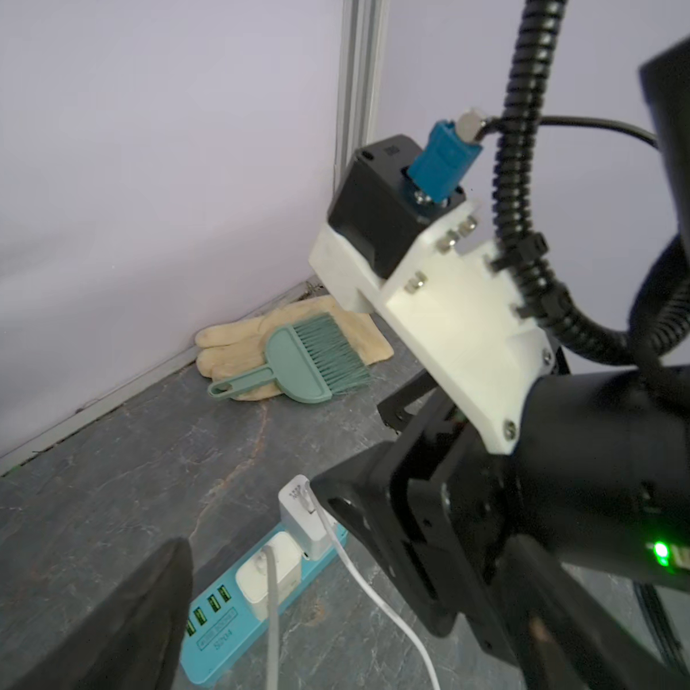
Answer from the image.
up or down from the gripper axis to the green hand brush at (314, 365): down
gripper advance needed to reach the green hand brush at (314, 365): 376 mm
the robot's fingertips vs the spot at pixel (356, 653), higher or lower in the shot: higher
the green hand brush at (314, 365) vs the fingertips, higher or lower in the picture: higher
